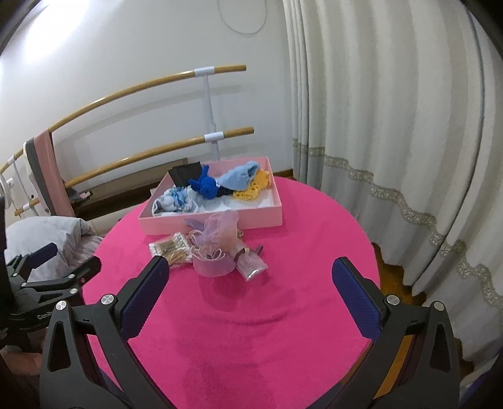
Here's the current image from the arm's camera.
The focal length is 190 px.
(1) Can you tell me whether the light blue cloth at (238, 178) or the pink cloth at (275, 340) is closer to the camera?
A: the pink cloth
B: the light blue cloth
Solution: A: the pink cloth
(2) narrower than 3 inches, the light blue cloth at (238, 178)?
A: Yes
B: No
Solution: A: Yes
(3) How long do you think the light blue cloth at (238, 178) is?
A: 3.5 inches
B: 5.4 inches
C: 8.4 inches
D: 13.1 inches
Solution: A: 3.5 inches
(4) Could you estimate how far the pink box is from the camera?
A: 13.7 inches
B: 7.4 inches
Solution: A: 13.7 inches
